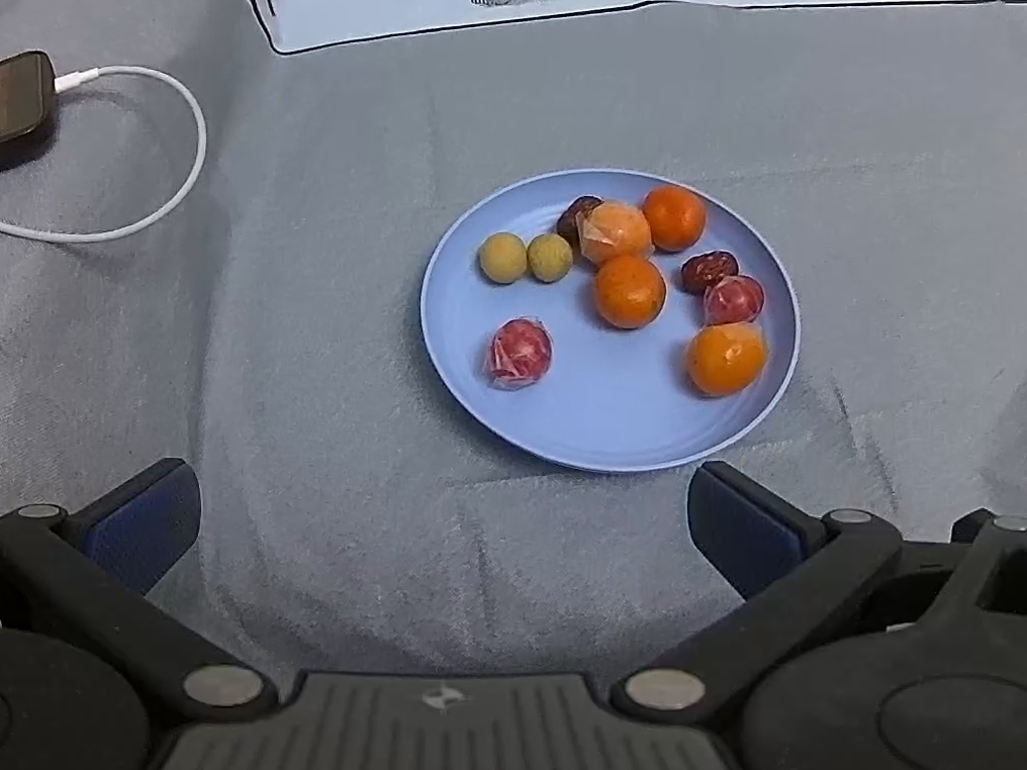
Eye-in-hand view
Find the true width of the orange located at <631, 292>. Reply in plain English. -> The physical width of the orange located at <631, 292> comes out to 3.8 cm.
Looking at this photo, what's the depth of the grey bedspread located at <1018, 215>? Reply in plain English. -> The depth of the grey bedspread is 41.3 cm.
